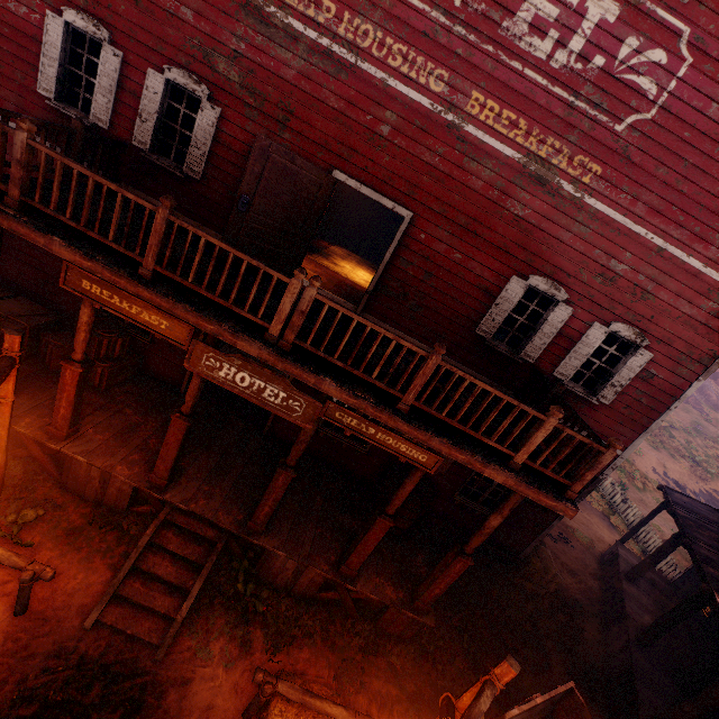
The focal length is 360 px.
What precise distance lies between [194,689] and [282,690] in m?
1.40

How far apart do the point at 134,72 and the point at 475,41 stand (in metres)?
6.27

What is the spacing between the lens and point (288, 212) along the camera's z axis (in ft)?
22.6

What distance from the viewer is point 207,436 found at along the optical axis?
8.31 m

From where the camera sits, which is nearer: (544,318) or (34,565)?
(34,565)

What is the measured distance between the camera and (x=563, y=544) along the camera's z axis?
1361 cm

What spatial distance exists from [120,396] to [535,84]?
33.7 feet

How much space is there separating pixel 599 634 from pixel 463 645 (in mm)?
5532

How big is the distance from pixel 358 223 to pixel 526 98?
42.1 feet

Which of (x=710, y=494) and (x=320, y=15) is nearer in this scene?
(x=320, y=15)

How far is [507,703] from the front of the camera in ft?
23.9

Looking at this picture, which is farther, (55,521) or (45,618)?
(55,521)

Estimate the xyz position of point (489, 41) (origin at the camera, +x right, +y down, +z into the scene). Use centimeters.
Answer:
(220, -539, 608)

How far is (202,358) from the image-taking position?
513 centimetres

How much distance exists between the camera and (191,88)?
22.1 feet

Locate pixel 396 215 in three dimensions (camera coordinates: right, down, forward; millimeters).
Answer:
(1850, -7316, 18219)

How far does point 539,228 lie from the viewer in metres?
7.00

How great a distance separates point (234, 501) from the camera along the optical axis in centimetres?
721

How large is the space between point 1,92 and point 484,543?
1501 cm

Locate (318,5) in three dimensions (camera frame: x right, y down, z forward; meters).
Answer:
(-0.70, -6.06, 6.14)

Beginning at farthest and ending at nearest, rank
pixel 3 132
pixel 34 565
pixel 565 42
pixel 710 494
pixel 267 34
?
pixel 710 494
pixel 267 34
pixel 565 42
pixel 34 565
pixel 3 132

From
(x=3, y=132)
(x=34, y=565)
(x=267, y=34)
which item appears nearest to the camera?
(x=3, y=132)

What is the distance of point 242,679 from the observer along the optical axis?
5.73 metres
